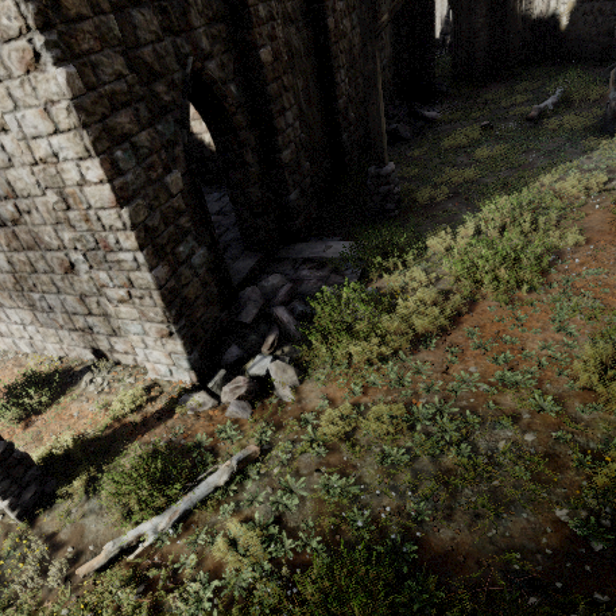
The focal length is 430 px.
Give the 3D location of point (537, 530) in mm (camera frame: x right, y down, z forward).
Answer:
(2317, 2296, 4558)

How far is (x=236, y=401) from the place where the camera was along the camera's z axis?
6.65 m

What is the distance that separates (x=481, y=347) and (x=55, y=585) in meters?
6.72

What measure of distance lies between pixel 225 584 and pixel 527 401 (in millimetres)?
4334

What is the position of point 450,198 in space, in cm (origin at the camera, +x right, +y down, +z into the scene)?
(354, -271, 1161)

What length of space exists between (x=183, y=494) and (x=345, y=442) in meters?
2.36

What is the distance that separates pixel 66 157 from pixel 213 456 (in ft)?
14.9

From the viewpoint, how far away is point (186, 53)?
7367 mm

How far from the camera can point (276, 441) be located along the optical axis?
612cm

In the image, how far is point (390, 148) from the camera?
16863 millimetres

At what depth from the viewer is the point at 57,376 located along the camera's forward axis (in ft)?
26.8

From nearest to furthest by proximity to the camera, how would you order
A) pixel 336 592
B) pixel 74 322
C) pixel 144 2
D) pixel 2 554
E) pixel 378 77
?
pixel 336 592, pixel 2 554, pixel 144 2, pixel 74 322, pixel 378 77

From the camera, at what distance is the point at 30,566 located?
16.8ft

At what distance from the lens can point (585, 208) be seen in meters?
9.57

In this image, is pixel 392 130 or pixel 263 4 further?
pixel 392 130

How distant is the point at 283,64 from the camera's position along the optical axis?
9.76 m

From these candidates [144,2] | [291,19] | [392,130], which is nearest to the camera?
[144,2]

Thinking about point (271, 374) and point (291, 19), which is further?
point (291, 19)

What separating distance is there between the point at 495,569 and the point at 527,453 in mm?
1422

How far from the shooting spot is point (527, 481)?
16.4 ft

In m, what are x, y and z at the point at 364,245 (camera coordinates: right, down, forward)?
(1.17, -1.30, 9.67)

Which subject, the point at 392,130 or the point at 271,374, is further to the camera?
the point at 392,130

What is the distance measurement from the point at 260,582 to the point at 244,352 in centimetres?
375
